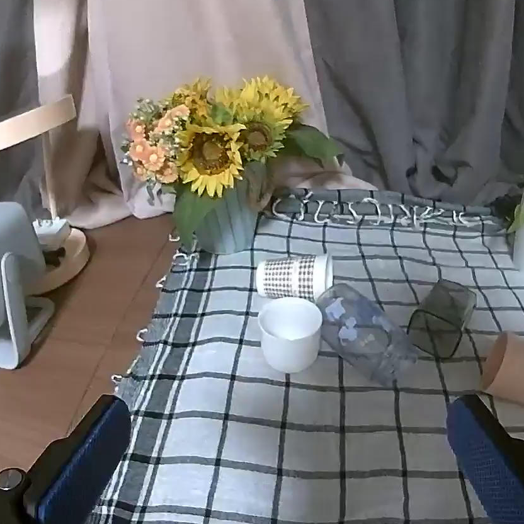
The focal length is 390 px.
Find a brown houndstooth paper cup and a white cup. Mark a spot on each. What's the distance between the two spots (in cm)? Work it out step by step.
Brown houndstooth paper cup: at (298, 276), depth ≈ 49.1 cm
White cup: at (287, 322), depth ≈ 41.6 cm
Difference in the image plane ≈ 5.2 cm
Depth difference = 49.1 − 41.6 = 7.5 cm
Total distance = √(difference in the image plane² + depth difference²) = √(5.2² + 7.5²) = 9.1 cm
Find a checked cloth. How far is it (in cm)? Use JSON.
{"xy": [318, 484], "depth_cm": 32.2}
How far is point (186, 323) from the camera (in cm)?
49.2
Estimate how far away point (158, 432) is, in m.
0.362
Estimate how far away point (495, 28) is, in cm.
43.7
